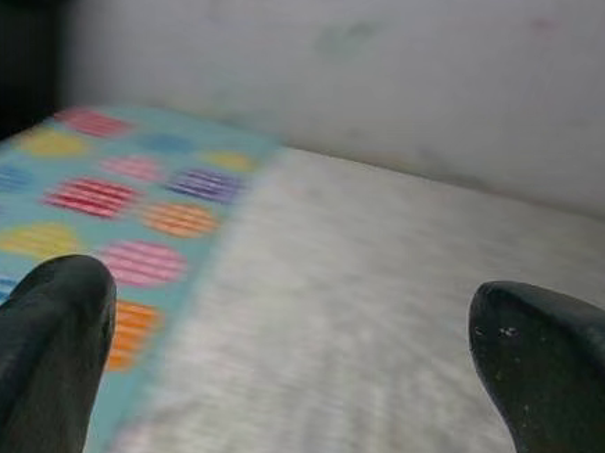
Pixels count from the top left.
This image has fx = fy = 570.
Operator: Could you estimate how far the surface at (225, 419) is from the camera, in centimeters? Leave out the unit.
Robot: 56
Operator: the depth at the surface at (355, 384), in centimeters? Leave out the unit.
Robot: 65
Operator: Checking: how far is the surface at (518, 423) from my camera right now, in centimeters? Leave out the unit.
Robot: 9
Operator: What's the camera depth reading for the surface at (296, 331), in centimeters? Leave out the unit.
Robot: 72
